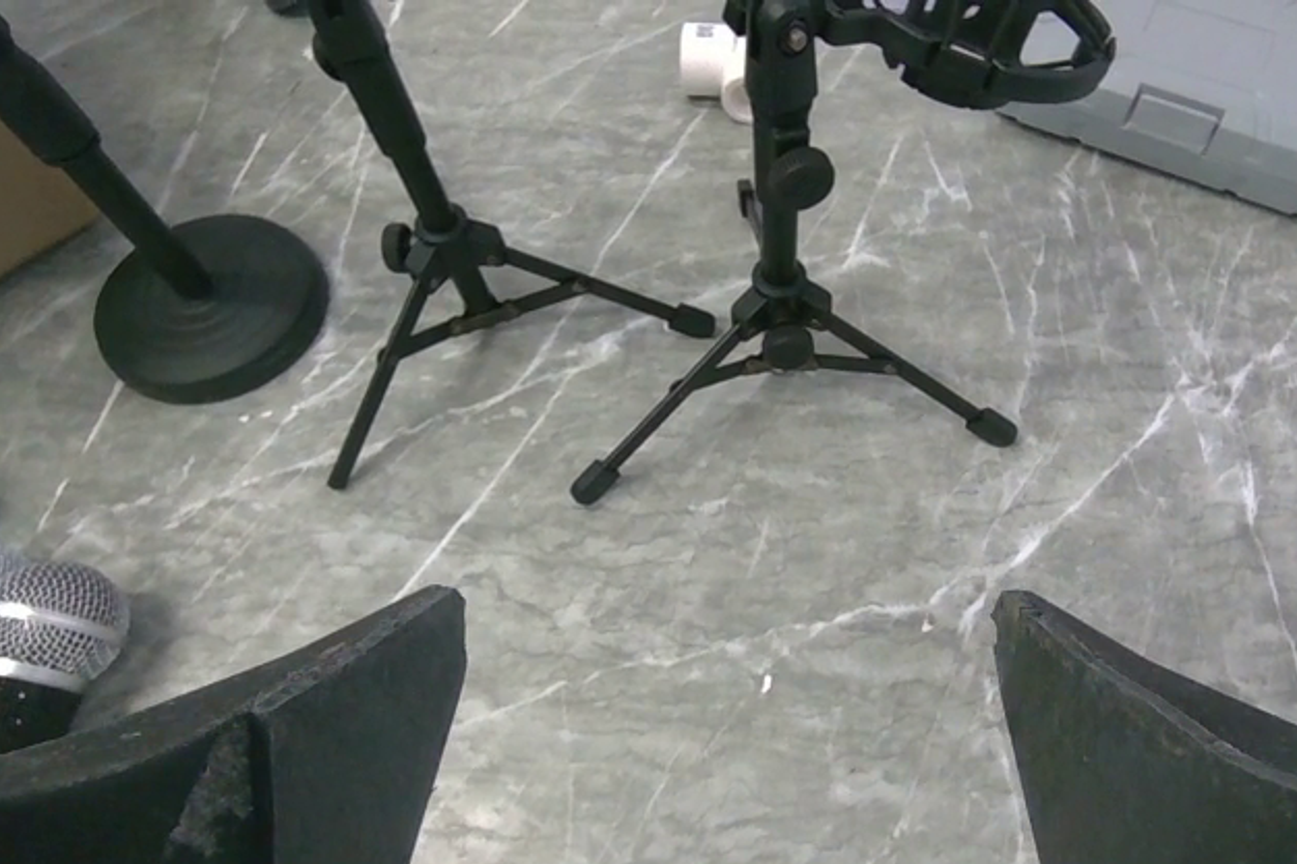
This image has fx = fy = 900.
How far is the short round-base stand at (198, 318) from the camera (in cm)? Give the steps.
True size: about 10.9 cm
Edges: (112, 372), (309, 250)
Apparent size = sqrt((309 - 112)^2 + (372 - 250)^2) = 232 px
Depth = focal length * true size / apparent size = 900 * 10.9 / 232 = 42.3 cm
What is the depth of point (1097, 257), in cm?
46.9
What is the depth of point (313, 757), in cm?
9.9
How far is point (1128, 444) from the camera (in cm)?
42.0
